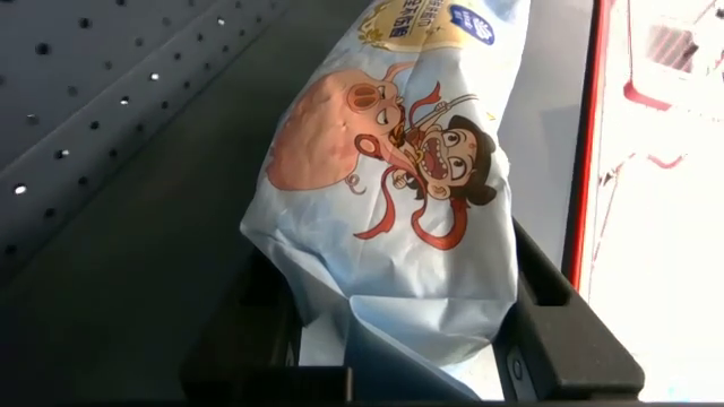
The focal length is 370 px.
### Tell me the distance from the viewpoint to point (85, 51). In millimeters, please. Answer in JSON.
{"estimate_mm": 199}

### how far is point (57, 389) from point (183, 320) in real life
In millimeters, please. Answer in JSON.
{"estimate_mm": 65}

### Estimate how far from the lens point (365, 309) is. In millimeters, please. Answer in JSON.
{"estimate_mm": 80}

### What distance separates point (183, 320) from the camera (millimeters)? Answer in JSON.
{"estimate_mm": 205}

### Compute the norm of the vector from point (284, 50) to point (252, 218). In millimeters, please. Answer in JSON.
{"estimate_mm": 287}

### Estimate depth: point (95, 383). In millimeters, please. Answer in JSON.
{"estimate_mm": 186}

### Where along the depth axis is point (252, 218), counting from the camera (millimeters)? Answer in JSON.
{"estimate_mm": 89}

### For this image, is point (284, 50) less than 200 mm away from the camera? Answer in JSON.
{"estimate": false}

